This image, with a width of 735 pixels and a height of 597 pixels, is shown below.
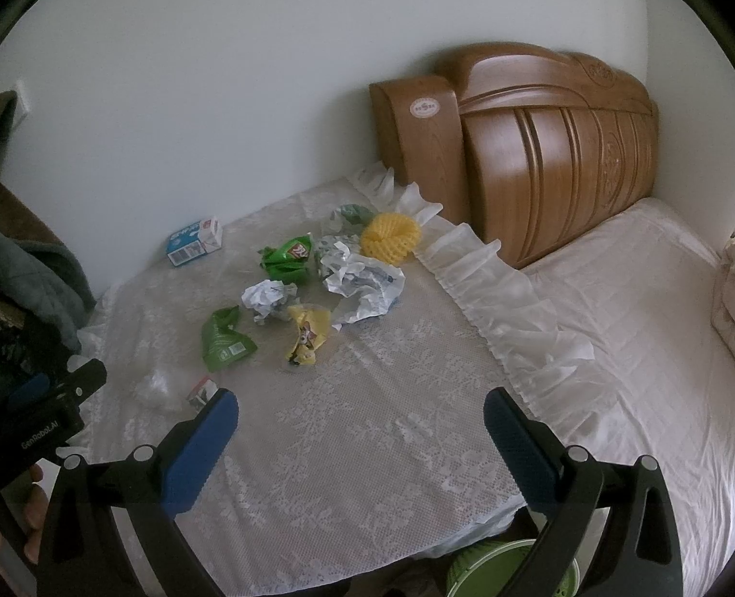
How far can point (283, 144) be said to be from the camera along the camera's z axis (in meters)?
0.481

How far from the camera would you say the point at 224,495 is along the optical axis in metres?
0.224

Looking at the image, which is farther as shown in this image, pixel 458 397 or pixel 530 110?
pixel 530 110

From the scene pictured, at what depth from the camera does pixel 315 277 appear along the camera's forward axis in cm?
40.0

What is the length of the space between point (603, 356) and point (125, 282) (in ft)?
3.682

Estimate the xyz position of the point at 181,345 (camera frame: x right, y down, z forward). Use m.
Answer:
(-0.266, 0.065, 0.360)

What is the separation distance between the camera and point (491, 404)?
10.1 cm

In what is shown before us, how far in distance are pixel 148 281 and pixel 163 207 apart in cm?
15.0

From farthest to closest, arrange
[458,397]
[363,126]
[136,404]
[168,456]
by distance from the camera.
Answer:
1. [363,126]
2. [136,404]
3. [458,397]
4. [168,456]

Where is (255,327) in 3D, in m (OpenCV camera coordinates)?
(-0.144, 0.037, 0.360)

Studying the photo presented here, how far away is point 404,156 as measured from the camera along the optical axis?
468mm

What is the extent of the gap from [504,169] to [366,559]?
0.652m

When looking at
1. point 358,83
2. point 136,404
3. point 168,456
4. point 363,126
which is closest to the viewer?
point 168,456

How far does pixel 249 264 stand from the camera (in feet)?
1.456

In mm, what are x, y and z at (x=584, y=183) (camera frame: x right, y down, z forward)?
(618, -330, 625)

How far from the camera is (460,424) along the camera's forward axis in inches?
9.60

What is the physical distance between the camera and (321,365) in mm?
311

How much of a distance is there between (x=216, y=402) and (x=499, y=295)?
311mm

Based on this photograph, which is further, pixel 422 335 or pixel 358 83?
pixel 358 83

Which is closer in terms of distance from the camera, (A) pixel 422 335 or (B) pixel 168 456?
(B) pixel 168 456

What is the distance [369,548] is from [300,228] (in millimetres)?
457

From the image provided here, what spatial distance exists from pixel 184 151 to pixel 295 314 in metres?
0.387

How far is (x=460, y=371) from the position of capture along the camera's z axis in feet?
0.913
